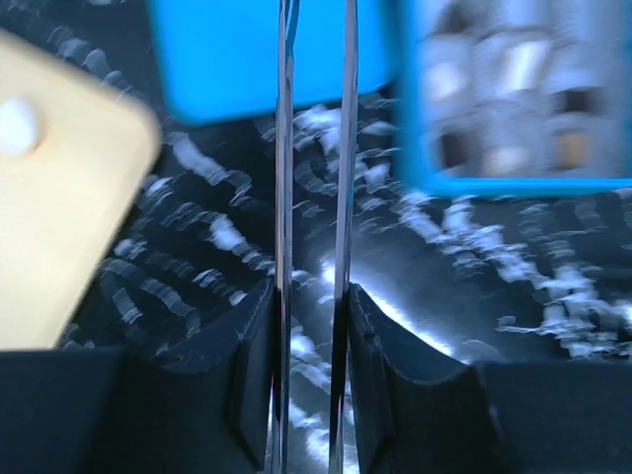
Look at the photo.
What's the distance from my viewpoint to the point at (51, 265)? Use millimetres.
309 millimetres.
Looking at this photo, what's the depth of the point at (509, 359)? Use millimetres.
329 millimetres.
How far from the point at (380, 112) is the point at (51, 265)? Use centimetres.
30.1 centimetres.
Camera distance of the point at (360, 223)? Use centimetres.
32.6 centimetres.
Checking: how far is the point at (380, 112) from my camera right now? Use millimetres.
331 millimetres.
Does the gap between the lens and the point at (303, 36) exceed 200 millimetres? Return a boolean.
True
